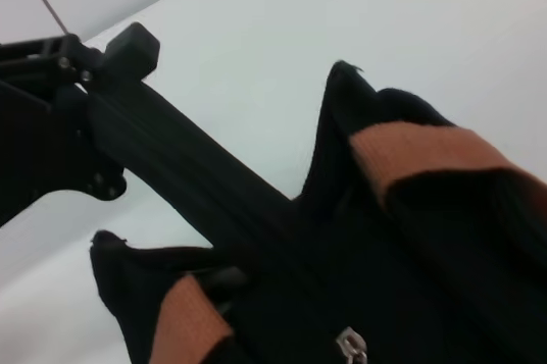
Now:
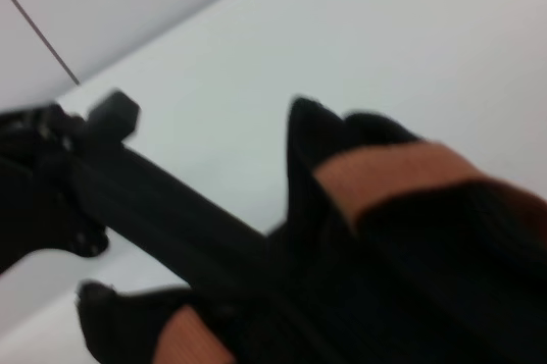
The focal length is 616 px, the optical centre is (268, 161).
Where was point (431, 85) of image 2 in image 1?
[431, 68]
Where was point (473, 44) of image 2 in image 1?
[473, 29]
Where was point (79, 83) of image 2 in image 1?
hidden
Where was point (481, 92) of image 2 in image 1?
[480, 77]
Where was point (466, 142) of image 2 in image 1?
[464, 126]
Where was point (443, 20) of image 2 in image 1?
[445, 4]
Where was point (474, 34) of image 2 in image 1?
[475, 19]
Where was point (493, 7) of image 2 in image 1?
out of view
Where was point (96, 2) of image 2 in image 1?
out of view
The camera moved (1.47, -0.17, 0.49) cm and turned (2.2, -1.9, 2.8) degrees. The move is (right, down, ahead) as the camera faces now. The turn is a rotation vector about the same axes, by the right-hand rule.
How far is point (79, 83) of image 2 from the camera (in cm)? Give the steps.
Same point in image 1: hidden, so can't triangulate
Depth by eye ≈ 70.4 cm
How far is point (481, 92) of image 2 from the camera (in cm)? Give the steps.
Same point in image 1: (480, 77)
Lens distortion: small
With the camera's turn undone = (480, 77) rotated by (-2.2, 1.9, -2.8) degrees = (498, 89)
Shift in x = 498 − 481 = 17 px
Pixels from centre = 498 − 268 = 230 px
Depth = (focal length × move right − pixels from centre × move ahead) / shift = (616 × 1.47 − 230 × 0.49) / 17 = (905.52 − 112.7) / 17 = 792.82 / 17 = 46.6 cm
